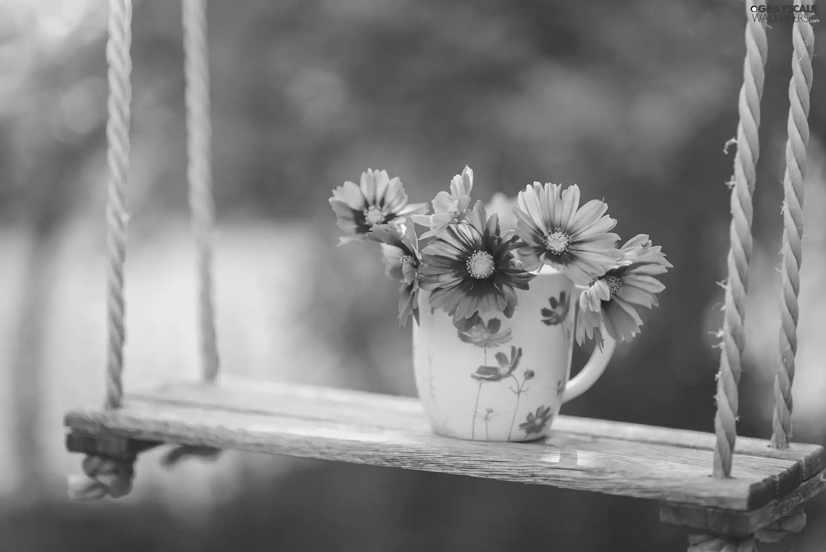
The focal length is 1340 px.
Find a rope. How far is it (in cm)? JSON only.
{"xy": [102, 479], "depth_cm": 83.3}
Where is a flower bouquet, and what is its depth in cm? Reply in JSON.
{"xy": [503, 296], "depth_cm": 69.9}
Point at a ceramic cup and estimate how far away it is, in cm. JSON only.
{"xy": [502, 365], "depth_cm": 72.0}
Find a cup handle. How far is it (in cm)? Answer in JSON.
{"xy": [590, 370], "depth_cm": 74.6}
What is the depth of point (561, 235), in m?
0.693
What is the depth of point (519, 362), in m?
0.721
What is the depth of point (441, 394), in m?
0.735
